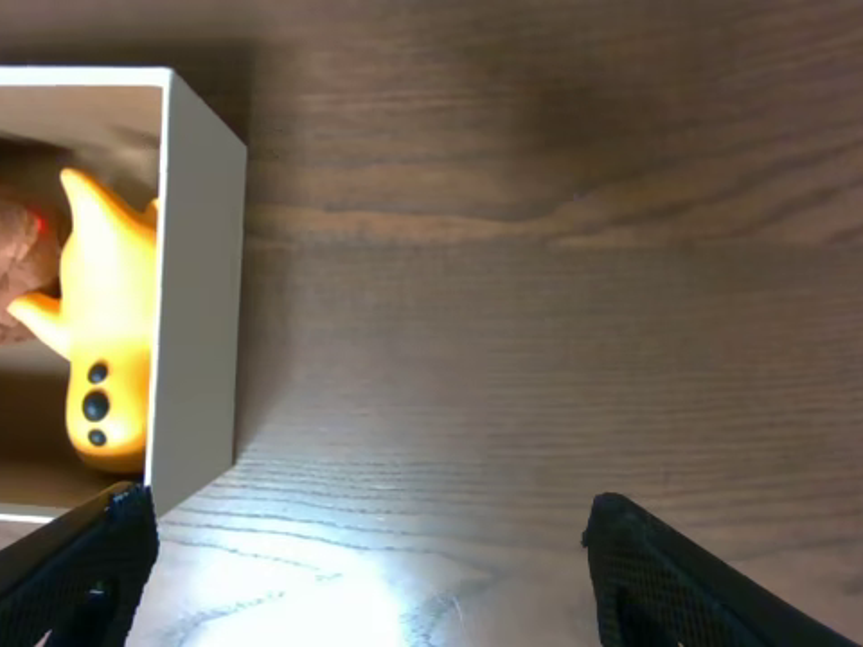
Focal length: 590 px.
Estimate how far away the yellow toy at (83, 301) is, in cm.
27.6
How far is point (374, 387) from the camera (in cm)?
32.3
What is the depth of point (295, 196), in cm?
33.1
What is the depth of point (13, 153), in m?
0.34
